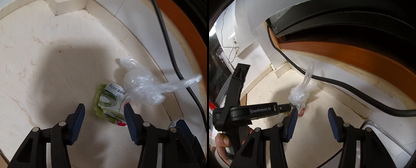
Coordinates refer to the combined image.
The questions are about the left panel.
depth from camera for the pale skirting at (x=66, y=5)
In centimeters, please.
14.0 centimeters.
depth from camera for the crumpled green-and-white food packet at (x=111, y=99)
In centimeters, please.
13.1 centimeters.
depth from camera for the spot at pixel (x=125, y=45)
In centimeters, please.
16.8 centimeters.
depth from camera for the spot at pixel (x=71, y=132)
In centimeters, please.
6.9 centimeters.
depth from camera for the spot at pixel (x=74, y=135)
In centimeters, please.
7.3 centimeters.
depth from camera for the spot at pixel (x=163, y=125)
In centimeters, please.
16.4 centimeters.
